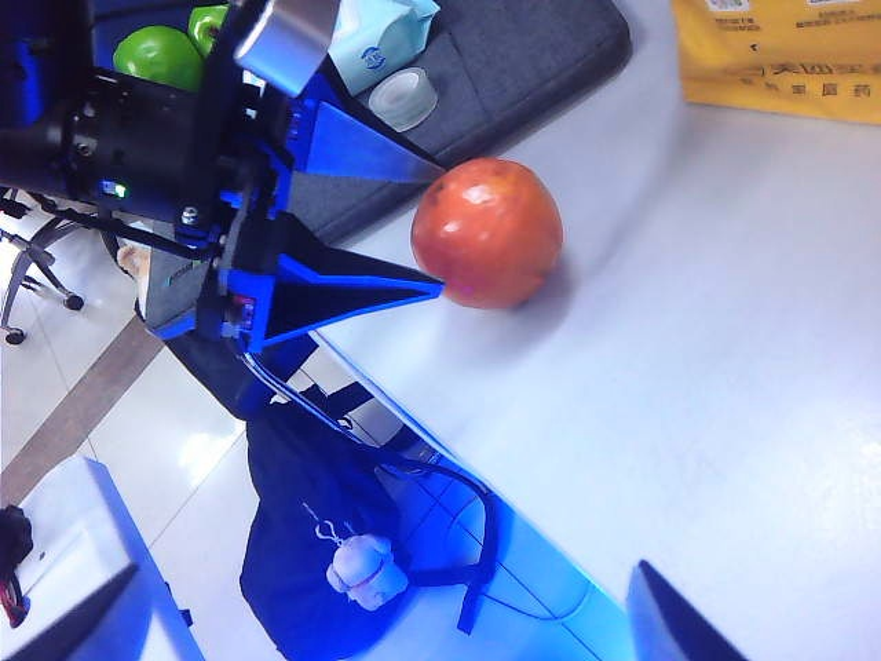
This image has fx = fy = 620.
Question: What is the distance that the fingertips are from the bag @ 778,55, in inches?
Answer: 11.2

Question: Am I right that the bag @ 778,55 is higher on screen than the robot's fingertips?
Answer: yes

